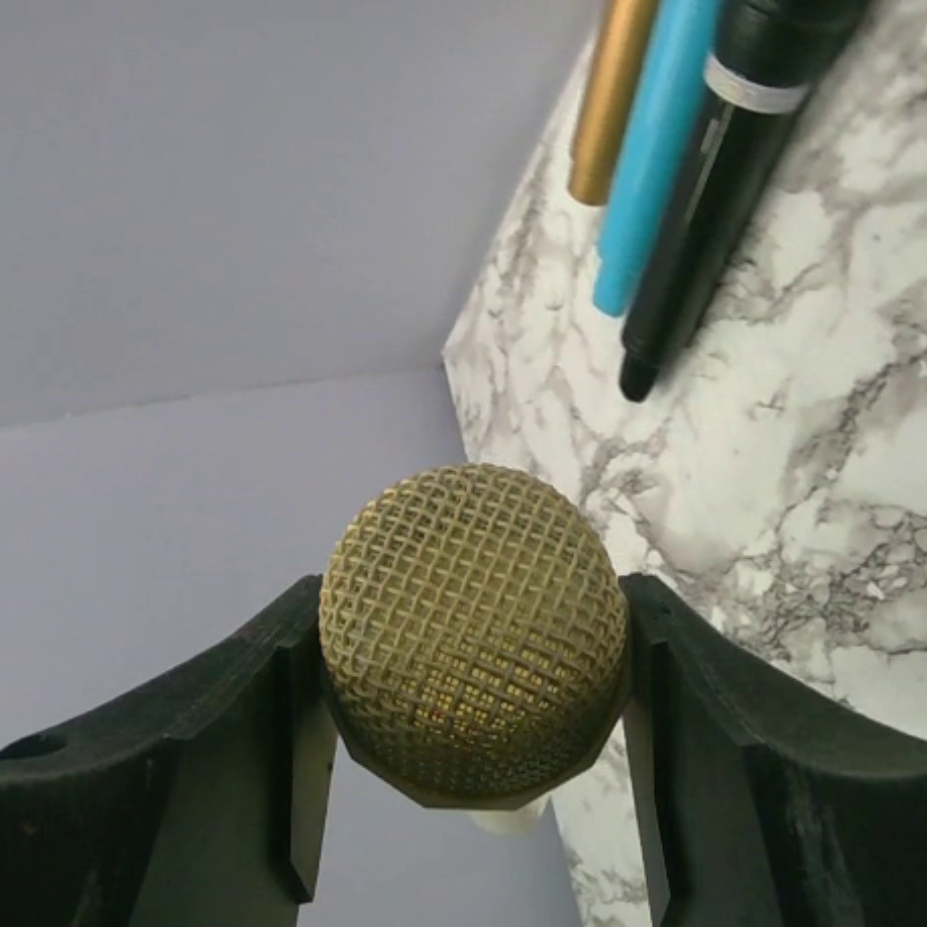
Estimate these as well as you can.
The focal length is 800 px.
Do you know how wide the cream microphone located at (475, 625) is?
(a) 3.0 inches
(b) 2.0 inches
(c) 4.7 inches
(d) 7.3 inches
b
What's the depth to the gold microphone located at (596, 152)?
(a) 9.4 inches
(b) 5.8 inches
(c) 15.0 inches
(d) 3.6 inches
c
Is the cream microphone located at (475, 625) nearer the camera than the black microphone located at (776, 45), or is it the reverse?
(a) the cream microphone
(b) the black microphone
a
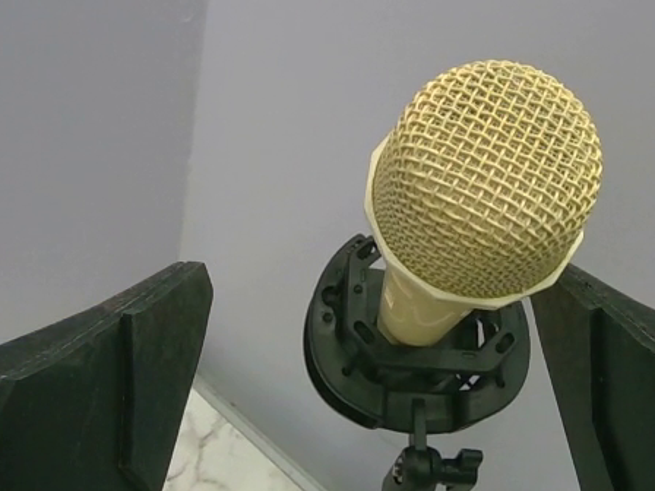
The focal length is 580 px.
What's the depth to the cream microphone located at (484, 180)?
(a) 3.8 inches
(b) 0.7 inches
(c) 1.3 inches
(d) 2.2 inches
a
